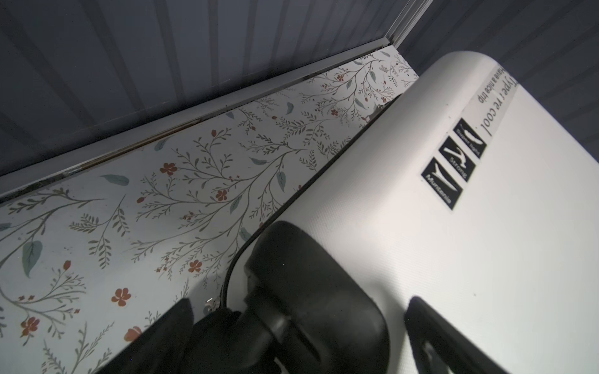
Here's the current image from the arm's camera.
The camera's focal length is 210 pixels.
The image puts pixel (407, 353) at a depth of 9 centimetres.
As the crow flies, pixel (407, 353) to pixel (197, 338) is 9 centimetres.
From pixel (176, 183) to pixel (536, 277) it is 35 centimetres.
